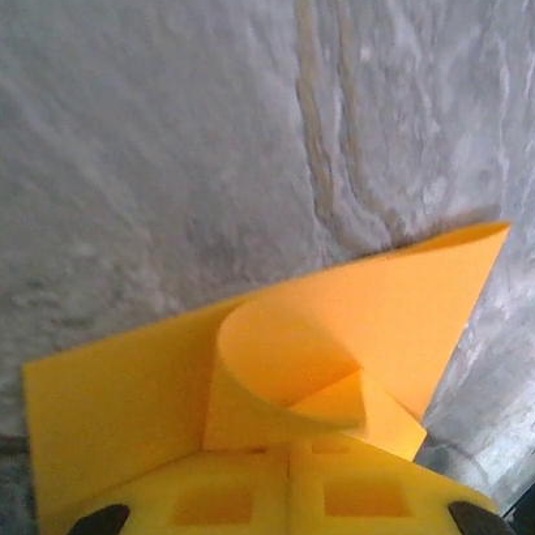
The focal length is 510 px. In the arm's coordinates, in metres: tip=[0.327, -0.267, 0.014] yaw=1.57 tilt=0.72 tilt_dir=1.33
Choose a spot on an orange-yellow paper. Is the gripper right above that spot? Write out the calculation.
Orange-yellow paper: at (341, 347)
Where the gripper would land: (276, 442)
Error right in the picture: about 0.014 m
Error up in the picture: about 0.017 m
Picture right, in the arm's axes = (cos(yaw), sin(yaw)) = (cos(1.57), sin(1.57)) = (0.001, 1.000)
Picture up, in the arm's axes = (-sin(yaw), cos(yaw)) = (-1.000, 0.001)
Move = error right * picture right + error up * picture up = 0.014 * (0.001, 1.000) + 0.017 * (-1.000, 0.001) = (-0.017, 0.014) m
Goal = tip + move = (0.327, -0.267) + (-0.017, 0.014) = (0.310, -0.253) m
Length of the move = sqrt((-0.017)^2 + 0.014^2) = 0.022 m
Lined up (within 0.02 m)? 0.022 >= 0.02, so no
